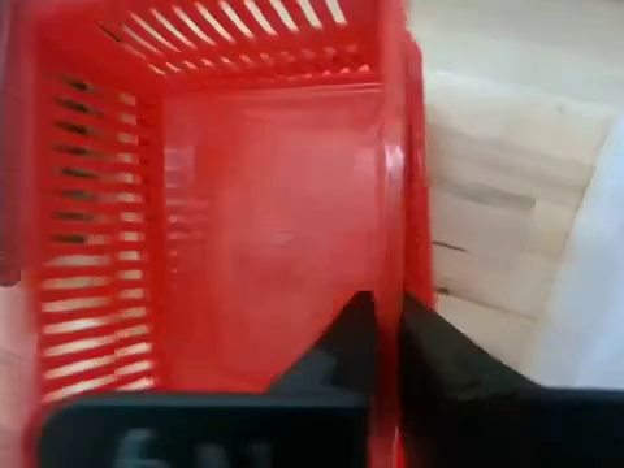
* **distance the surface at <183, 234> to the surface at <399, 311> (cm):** 12.9
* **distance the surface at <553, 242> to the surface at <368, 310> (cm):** 13.9
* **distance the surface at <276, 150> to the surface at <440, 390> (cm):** 13.4
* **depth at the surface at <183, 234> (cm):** 19.1
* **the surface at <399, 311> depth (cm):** 8.8
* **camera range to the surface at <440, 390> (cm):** 5.9
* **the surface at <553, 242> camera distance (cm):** 18.7
